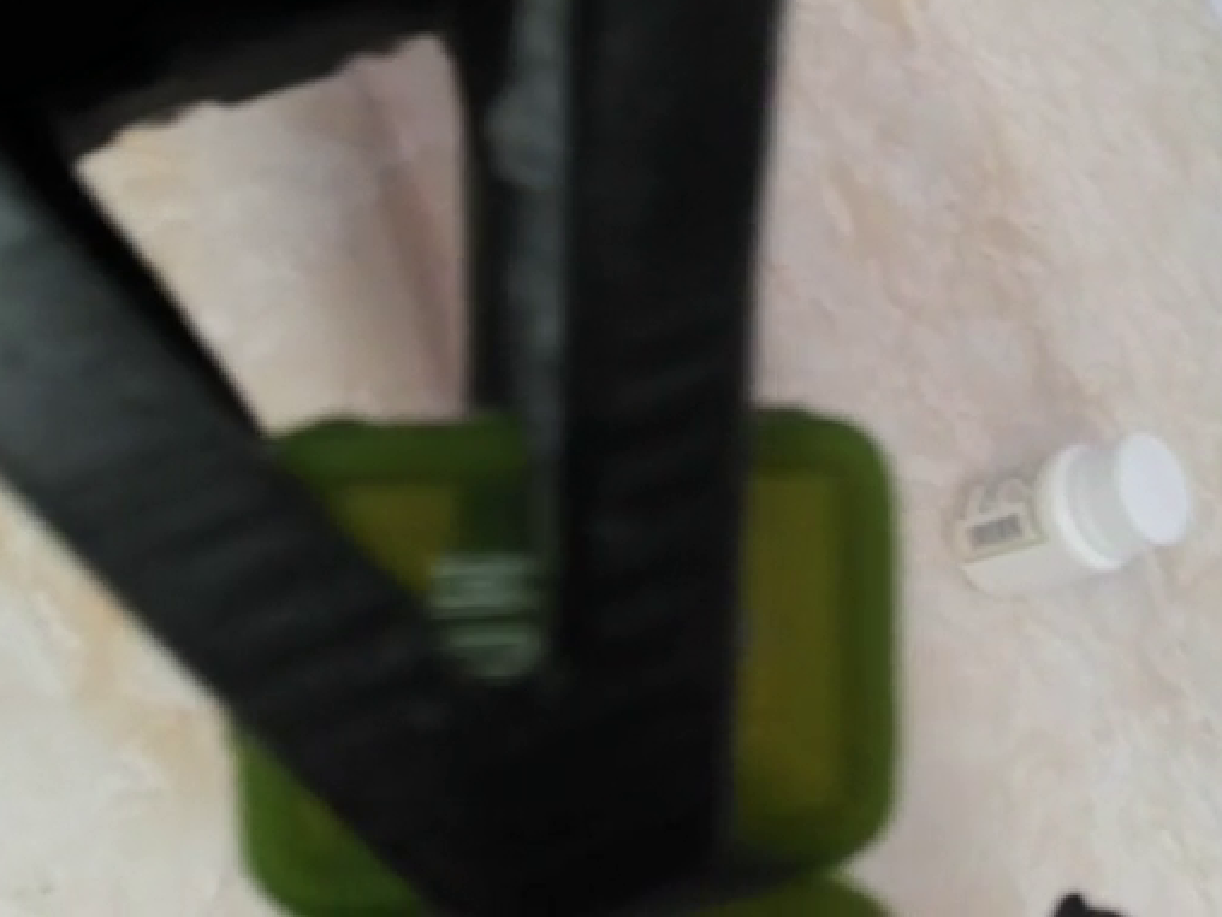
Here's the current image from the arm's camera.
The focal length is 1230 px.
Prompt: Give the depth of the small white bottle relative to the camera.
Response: 12 inches.

